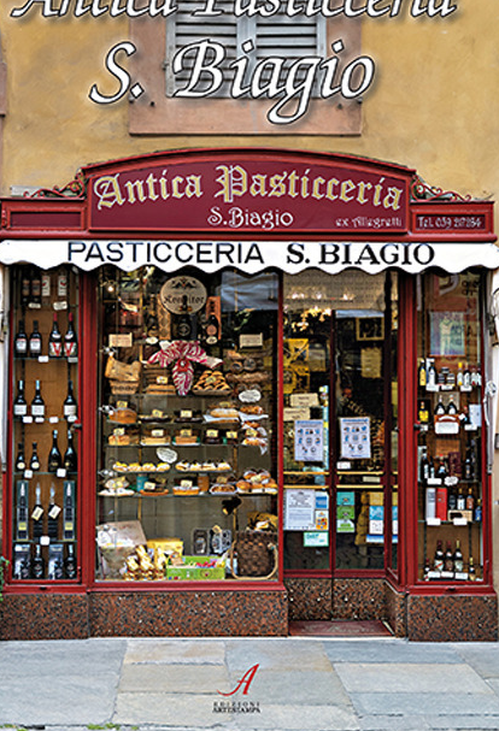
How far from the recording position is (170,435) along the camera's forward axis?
9.26 metres

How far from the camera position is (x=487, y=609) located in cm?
881

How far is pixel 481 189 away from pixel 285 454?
3.19 meters

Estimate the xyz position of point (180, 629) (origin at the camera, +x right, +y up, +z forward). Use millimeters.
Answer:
(-626, -2383, 8735)

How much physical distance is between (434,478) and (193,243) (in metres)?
3.11

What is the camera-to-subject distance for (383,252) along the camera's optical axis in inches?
336

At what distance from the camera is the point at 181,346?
361 inches

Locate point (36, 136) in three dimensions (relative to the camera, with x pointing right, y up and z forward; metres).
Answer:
(-1.97, 2.12, 8.87)

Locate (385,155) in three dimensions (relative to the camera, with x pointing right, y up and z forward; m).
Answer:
(1.28, 1.97, 9.06)

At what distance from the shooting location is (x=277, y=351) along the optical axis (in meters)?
8.96

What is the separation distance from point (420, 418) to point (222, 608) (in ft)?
8.28

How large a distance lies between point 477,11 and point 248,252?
10.7 ft

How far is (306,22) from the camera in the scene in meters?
9.11

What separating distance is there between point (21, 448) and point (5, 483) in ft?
1.14

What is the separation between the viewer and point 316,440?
9664mm

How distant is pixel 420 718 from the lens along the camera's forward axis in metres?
6.87

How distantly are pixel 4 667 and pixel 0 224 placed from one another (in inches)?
150

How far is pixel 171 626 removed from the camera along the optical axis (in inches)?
344
